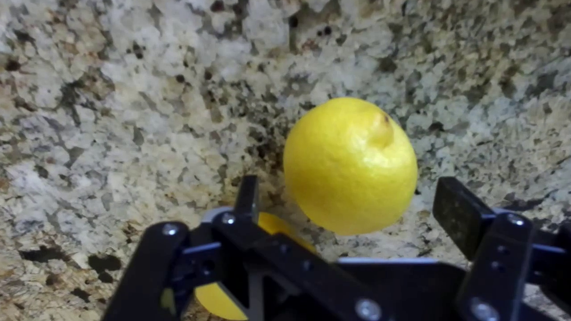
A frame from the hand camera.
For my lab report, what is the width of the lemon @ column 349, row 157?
6.1 centimetres
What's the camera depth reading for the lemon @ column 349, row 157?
13.0 centimetres
